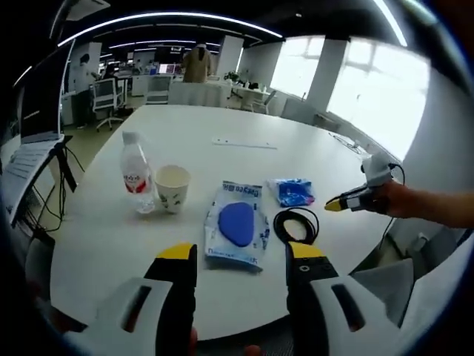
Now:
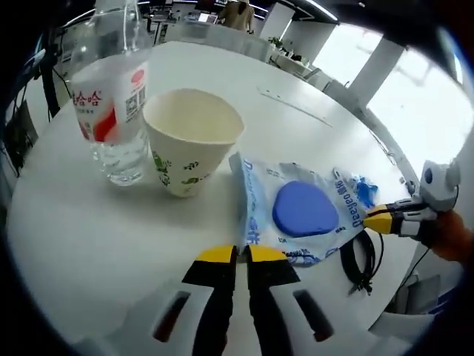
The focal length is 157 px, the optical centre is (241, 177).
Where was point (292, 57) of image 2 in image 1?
[250, 86]
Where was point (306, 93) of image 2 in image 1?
[256, 127]
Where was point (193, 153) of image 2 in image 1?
[174, 191]
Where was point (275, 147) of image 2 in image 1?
[222, 179]
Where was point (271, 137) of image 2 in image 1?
[219, 174]
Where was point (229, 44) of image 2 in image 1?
[188, 97]
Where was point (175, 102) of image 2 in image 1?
[163, 172]
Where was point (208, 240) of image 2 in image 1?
[189, 229]
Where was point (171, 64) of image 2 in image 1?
[148, 134]
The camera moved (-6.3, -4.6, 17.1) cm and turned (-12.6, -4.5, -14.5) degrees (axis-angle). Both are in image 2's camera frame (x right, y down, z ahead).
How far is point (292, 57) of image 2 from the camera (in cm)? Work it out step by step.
Match in image 1: (250, 86)
Lens distortion: too large to triangulate
Depth: about 265.3 cm
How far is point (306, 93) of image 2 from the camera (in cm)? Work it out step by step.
Match in image 1: (256, 127)
Lens distortion: too large to triangulate
Depth: about 63.2 cm
